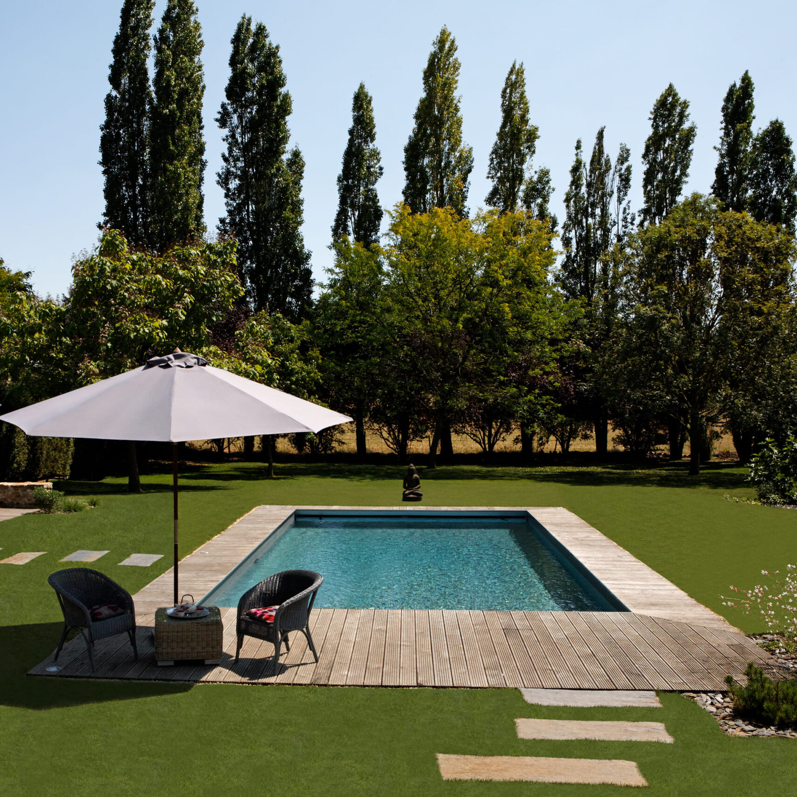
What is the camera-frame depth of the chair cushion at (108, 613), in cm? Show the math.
Opposite edges: (90, 617), (125, 608)
Physical size across the view: about 31.2 cm
Apparent size = sqrt((125 - 90)^2 + (617 - 608)^2) = 36 px
Focal length: about 730 px
Depth = focal length * physical size / apparent size = 730 * 31.2 / 36 = 632.7 cm
